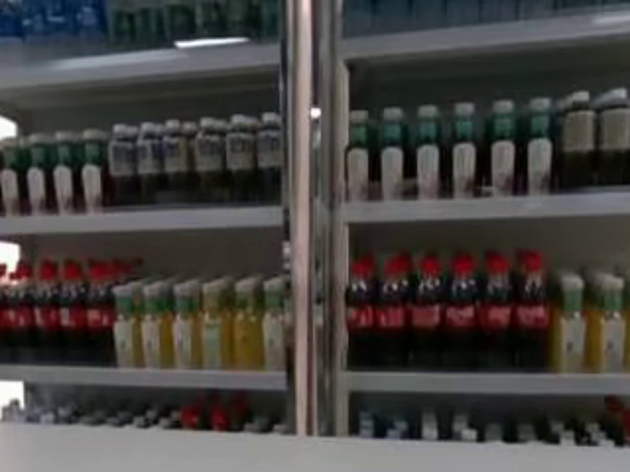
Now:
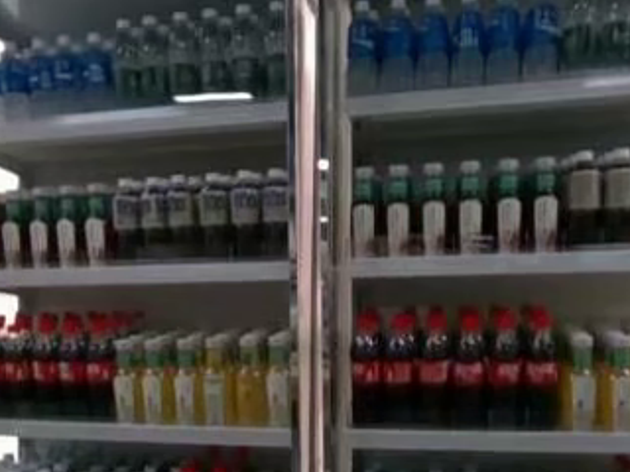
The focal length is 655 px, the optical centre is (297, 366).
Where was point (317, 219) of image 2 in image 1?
[312, 164]
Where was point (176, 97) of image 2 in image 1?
[172, 40]
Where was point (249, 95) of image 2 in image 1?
[244, 37]
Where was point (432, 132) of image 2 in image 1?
[428, 74]
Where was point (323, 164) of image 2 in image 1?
[317, 107]
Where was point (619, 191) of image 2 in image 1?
[613, 133]
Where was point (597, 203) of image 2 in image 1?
[591, 145]
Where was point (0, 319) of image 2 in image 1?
[2, 267]
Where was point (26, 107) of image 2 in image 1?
[20, 52]
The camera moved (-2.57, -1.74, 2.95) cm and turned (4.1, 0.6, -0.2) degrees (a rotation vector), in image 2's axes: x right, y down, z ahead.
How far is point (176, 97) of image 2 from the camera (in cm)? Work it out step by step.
Match in image 1: (172, 40)
Lens distortion: small
Corrected for the turn = (172, 40) rotated by (-4.1, -0.6, 0.2) degrees = (170, 96)
Parallax in x = 170 - 176 = -6 px, too small to triangulate
Estimated depth ≈ 144.6 cm
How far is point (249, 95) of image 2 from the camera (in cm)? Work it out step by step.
Match in image 1: (244, 37)
Lens distortion: small
Corrected for the turn = (244, 37) rotated by (-4.1, -0.6, 0.2) degrees = (240, 93)
Parallax in x = 240 - 249 = -9 px, too small to triangulate
Estimated depth ≈ 141.4 cm
